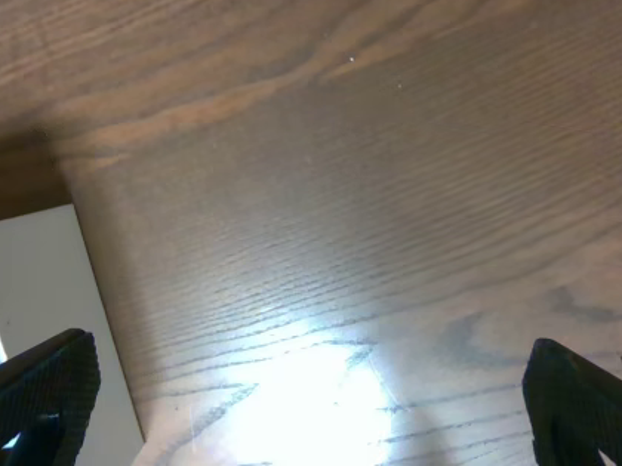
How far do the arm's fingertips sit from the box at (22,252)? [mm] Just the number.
261

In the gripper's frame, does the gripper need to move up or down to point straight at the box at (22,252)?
down

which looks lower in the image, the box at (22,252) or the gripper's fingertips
the gripper's fingertips

